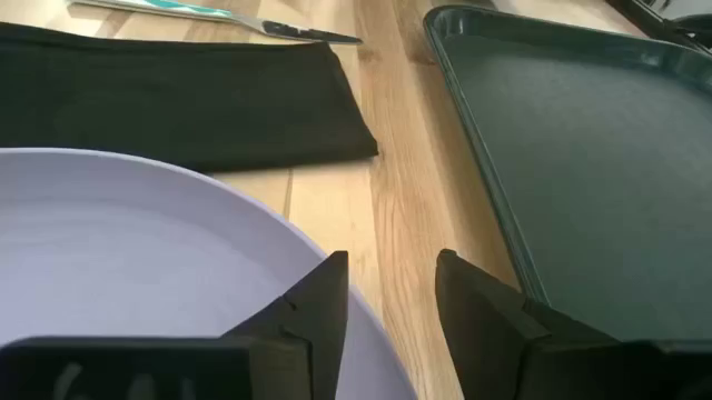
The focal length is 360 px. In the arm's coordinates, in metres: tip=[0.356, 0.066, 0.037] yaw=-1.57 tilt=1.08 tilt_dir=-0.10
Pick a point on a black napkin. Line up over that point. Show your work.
Black napkin: pixel (206, 107)
Spot straight below the gripper: (373, 299)
Offset right in the image: about -0.094 m
Offset up in the image: about 0.126 m
Image right, in the arm's axes = (cos(yaw), sin(yaw)) = (cos(-1.57), sin(-1.57)) = (0.001, -1.000)
Image up, in the arm's axes = (-sin(yaw), cos(yaw)) = (1.000, 0.001)
Move = offset right * image right + offset up * image up = -0.094 * (0.001, -1.000) + 0.126 * (1.000, 0.001) = (0.126, 0.094) m
Target = tip + move = (0.356, 0.066) + (0.126, 0.094) = (0.482, 0.160) m
Distance to move = sqrt(0.126^2 + 0.094^2) = 0.157 m
Lined up before moving (within 0.02 m)? 0.157 >= 0.02, so no
